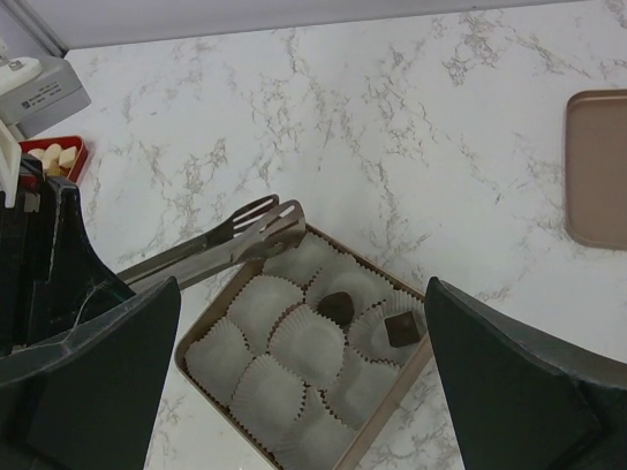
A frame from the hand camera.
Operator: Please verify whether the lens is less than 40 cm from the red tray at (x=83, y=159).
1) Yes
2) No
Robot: 2
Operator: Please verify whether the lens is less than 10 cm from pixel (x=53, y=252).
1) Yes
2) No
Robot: 2
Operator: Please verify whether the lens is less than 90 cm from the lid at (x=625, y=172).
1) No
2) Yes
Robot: 2
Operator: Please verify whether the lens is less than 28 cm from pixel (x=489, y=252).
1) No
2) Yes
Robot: 1
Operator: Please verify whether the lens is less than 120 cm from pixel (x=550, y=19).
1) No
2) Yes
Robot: 2
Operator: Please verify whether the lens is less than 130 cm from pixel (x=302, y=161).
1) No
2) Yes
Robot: 2
